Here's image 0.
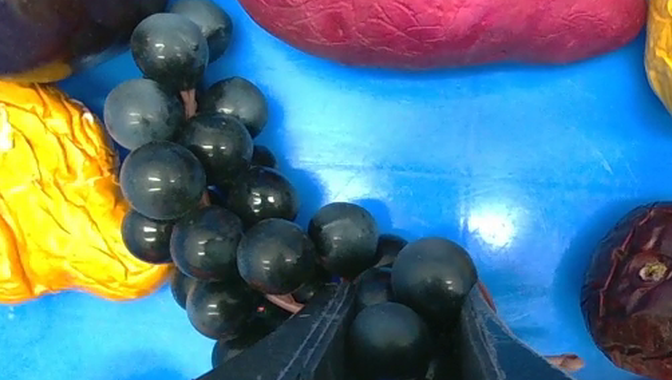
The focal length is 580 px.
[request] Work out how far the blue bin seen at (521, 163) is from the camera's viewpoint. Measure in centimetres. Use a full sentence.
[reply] Seen from the camera, the blue bin seen at (521, 163) lies at a depth of 17.2 cm.
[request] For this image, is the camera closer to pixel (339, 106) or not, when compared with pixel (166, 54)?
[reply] no
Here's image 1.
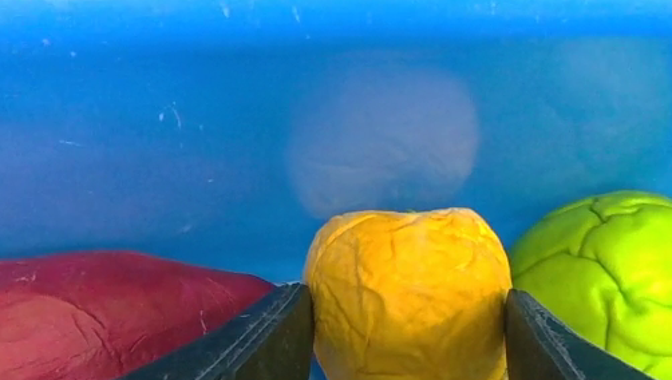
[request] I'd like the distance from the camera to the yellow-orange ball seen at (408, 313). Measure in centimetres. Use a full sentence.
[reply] From the lens, the yellow-orange ball seen at (408, 313) is about 12.7 cm away.
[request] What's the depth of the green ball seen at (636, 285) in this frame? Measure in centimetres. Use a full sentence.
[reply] From the look of it, the green ball seen at (636, 285) is 13.6 cm from the camera.
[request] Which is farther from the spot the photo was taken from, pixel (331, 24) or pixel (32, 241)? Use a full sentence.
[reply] Between pixel (32, 241) and pixel (331, 24), the one that lies farther from the camera is pixel (32, 241).
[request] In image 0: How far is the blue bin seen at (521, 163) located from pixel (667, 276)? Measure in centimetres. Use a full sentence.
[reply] In the real scene, the blue bin seen at (521, 163) and pixel (667, 276) are separated by 5.6 cm, point to point.
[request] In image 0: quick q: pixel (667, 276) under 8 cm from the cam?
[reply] no
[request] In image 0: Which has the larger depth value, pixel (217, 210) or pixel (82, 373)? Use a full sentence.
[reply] Of pixel (217, 210) and pixel (82, 373), the one sitting further away is pixel (82, 373).
